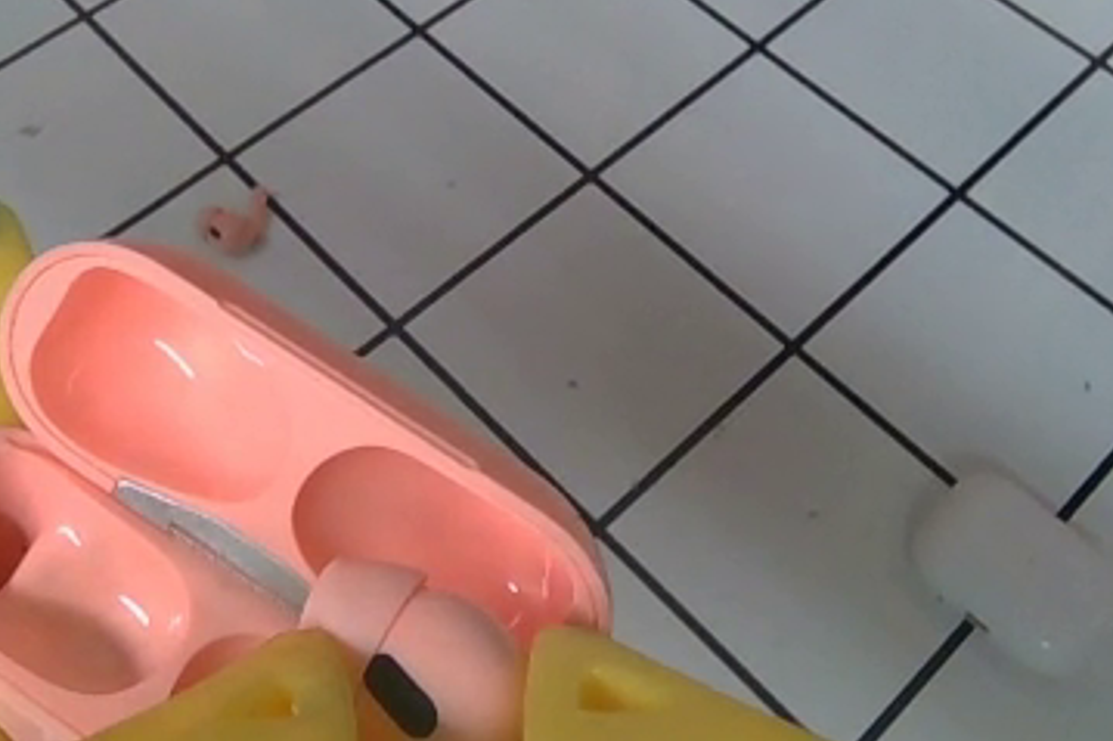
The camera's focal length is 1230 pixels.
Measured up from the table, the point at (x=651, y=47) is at 0.0 centimetres.
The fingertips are 28.6 centimetres off the table.
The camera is 38.3 centimetres above the table.
